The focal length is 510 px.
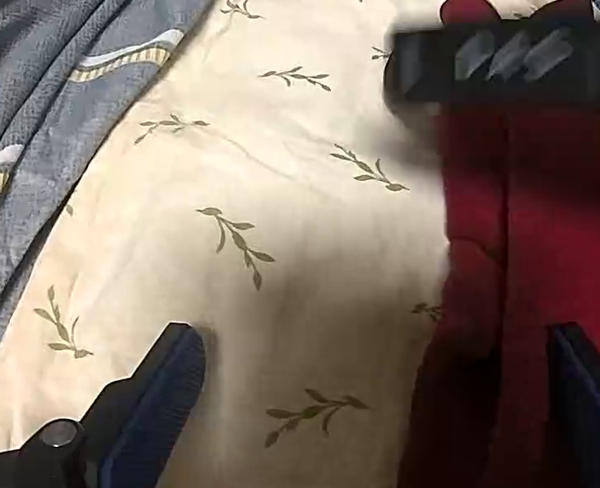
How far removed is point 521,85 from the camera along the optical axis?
0.09 metres

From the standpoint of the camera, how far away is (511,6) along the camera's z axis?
0.750ft

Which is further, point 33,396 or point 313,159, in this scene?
point 313,159

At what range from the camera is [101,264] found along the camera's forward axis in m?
0.14

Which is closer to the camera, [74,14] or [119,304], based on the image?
[119,304]

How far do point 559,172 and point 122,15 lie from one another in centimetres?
18.7

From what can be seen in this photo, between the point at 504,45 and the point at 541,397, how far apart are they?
80mm

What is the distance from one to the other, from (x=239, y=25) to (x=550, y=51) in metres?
0.14

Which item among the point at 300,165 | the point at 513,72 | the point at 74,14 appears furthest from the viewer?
the point at 74,14

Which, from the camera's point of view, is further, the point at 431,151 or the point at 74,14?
the point at 74,14

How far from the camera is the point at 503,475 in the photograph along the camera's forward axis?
9.9cm

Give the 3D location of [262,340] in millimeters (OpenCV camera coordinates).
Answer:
(-10, 25, 128)

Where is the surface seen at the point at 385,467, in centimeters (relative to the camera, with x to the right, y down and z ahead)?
(2.0, 5.6, 11.8)

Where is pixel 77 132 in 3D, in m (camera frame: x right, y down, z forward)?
(-0.076, -0.035, 0.158)

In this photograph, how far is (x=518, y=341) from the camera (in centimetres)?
11.5

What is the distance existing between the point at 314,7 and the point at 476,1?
0.07 metres

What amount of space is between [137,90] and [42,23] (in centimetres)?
6.3

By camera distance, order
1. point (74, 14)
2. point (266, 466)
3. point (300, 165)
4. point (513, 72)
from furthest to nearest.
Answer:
point (74, 14) > point (300, 165) > point (266, 466) > point (513, 72)

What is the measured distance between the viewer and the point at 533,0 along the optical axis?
0.754 feet

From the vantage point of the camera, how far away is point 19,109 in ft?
0.51

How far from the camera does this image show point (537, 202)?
13.2cm

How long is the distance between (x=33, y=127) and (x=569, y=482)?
188 millimetres

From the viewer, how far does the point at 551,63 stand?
0.271 feet
